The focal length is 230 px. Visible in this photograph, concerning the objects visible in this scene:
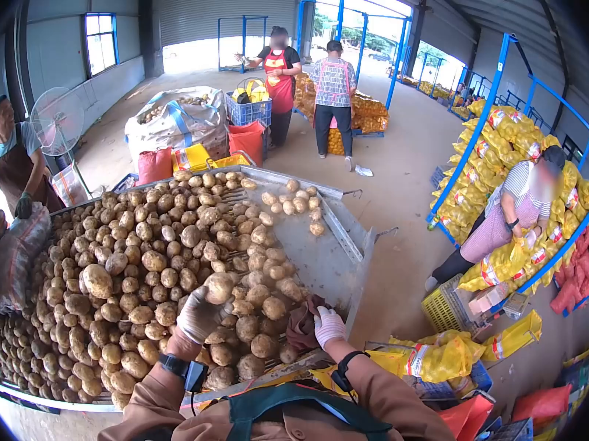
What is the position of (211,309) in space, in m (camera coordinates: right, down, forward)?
(-0.181, 0.198, 0.449)

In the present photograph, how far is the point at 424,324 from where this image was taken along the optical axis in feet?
4.986

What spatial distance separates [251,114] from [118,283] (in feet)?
6.690

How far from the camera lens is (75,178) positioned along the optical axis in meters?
1.419

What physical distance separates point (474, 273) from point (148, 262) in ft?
6.190

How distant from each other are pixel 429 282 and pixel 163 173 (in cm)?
251.0

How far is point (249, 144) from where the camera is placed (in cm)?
185.1

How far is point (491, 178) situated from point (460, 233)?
73.3cm

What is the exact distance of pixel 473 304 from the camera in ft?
3.998

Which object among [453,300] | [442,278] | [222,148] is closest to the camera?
[453,300]

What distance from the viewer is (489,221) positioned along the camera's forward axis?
1179 millimetres

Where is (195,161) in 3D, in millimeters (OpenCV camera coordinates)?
(-789, -477, 1643)

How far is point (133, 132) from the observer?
6.006ft

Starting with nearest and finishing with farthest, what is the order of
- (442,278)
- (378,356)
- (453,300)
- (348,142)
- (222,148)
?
(378,356)
(453,300)
(442,278)
(222,148)
(348,142)

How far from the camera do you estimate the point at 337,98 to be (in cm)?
230.1

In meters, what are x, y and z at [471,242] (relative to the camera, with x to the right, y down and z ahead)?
(1.379, 0.169, 1.354)

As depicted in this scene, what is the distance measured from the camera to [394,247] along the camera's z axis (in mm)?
2065

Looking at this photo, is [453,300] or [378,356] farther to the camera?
[453,300]

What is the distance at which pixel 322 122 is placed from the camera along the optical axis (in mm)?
2619

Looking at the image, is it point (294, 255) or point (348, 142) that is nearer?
point (294, 255)

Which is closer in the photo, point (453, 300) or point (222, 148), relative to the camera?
point (453, 300)

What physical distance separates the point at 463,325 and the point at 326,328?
1.476 metres

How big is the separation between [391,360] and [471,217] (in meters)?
1.997
